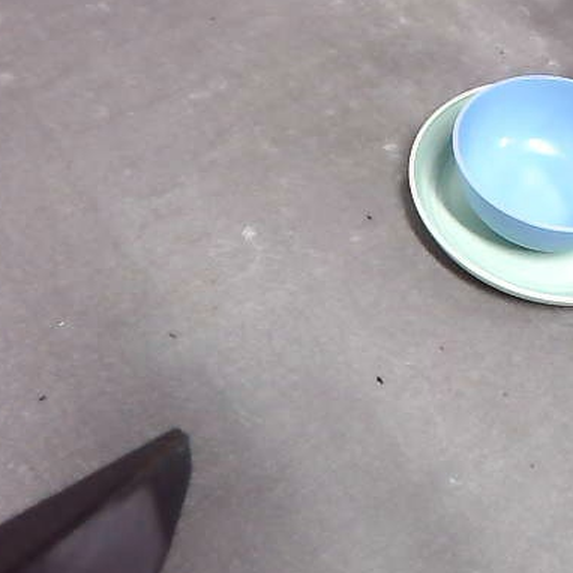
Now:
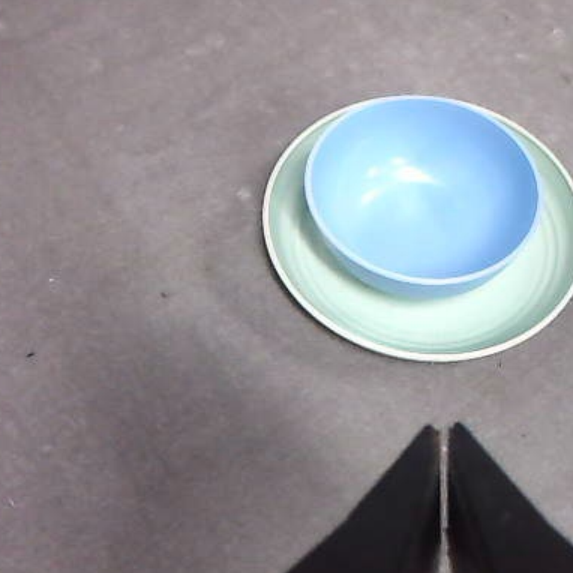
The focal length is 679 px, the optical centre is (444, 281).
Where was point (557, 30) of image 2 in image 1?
[552, 62]
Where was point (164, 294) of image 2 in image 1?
[172, 334]
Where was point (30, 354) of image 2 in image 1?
[42, 398]
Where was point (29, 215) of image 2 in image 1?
[39, 260]
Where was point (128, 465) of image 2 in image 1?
hidden
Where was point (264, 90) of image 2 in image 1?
[267, 131]
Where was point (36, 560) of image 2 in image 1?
out of view
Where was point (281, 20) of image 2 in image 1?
[282, 62]
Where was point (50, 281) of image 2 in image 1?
[60, 325]
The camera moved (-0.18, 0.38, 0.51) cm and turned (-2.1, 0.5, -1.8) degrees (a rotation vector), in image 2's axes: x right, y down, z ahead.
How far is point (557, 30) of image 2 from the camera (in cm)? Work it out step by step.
In image 1: (552, 62)
Lens distortion: small
With the camera's turn undone = (552, 62) rotated by (2.1, -0.5, 1.8) degrees = (555, 38)
Parallax in y = 38 - 30 = 8 px, too small to triangulate
Depth ≈ 56.5 cm
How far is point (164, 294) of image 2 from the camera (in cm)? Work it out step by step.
In image 1: (172, 334)
Lens distortion: small
With the camera's turn undone = (172, 334) rotated by (2.1, -0.5, 1.8) degrees = (164, 301)
Parallax in y = 301 - 294 = 7 px, too small to triangulate
Depth ≈ 39.5 cm
